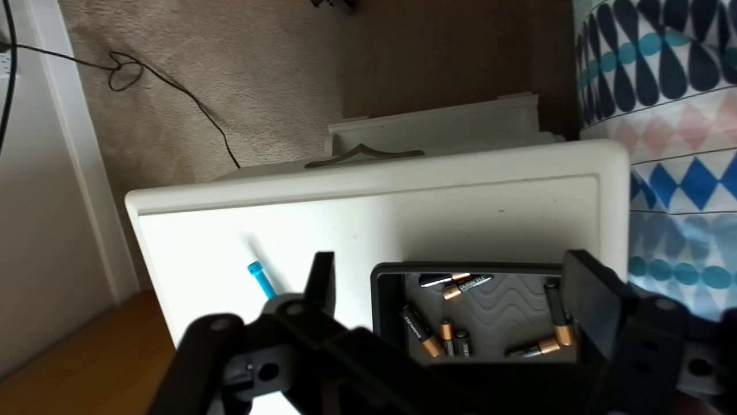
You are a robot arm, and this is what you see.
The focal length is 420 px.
- Camera distance of the box at x=468, y=267? (Unit: centimetres) A rough figure will do. Leave out the unit.
= 30
- Quick one: depth of pixel x=542, y=333? (Unit: centimetres) A rough figure will do. Leave out the unit.
= 34
- What's the z-distance of pixel x=52, y=41 from the camera? (Unit: centimetres) A rough figure will do. Leave out the unit.
= 115
- How far is pixel x=589, y=244 from me, looking through this camera? (Unit: centimetres) A rough figure will do. Leave out the unit.
= 32
- how much deeper in the frame is pixel x=511, y=38 than pixel x=322, y=202
(Unit: centimetres) A rough figure will do. Leave out the unit.
= 53
